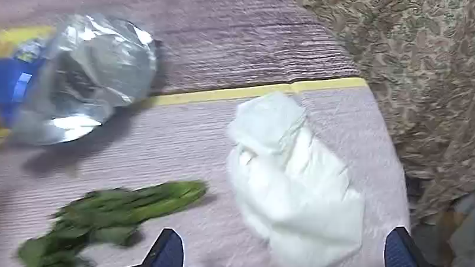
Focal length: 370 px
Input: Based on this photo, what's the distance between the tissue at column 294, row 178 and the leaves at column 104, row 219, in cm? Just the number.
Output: 9
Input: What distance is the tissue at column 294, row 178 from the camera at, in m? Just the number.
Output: 0.16
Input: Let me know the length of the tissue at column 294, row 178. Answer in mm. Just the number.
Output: 92
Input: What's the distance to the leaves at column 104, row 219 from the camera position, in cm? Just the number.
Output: 15
